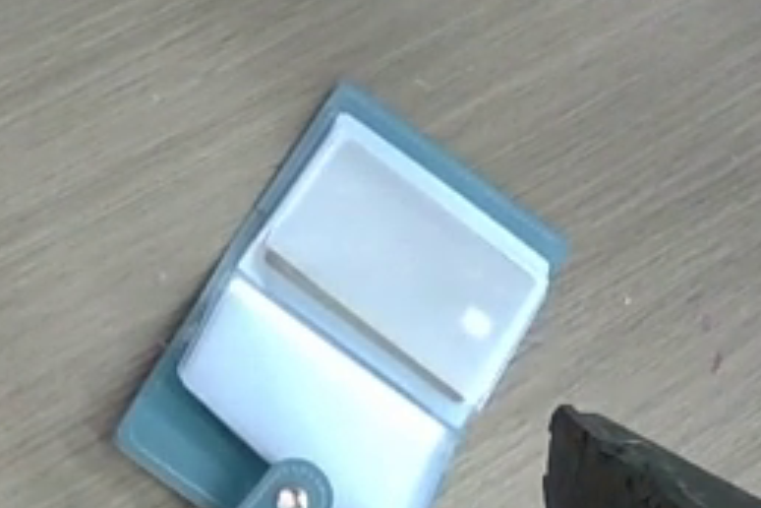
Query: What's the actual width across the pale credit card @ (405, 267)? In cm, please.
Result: roughly 6.7 cm
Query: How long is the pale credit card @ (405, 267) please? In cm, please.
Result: around 9.4 cm
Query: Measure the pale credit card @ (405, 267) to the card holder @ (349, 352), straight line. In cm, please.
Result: approx 3.6 cm
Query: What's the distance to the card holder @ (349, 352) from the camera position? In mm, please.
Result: 390 mm from the camera.
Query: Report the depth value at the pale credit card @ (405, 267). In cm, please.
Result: Depth: 39.8 cm.
